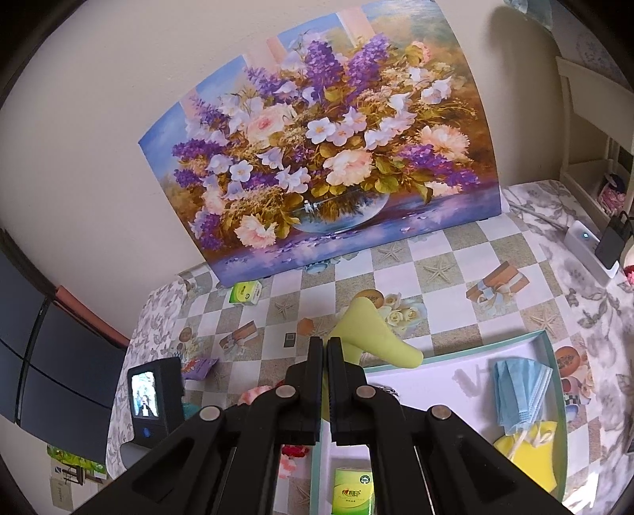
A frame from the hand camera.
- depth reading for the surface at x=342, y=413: 7.2 centimetres
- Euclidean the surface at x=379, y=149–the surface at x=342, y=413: 35.3 centimetres
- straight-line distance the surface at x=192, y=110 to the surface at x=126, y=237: 50.6 centimetres
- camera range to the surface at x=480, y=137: 27.0 centimetres
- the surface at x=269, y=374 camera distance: 36.2 centimetres
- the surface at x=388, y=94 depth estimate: 26.5 centimetres
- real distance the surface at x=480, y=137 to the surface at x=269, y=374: 50.7 centimetres
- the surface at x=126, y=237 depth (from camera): 58.1 centimetres
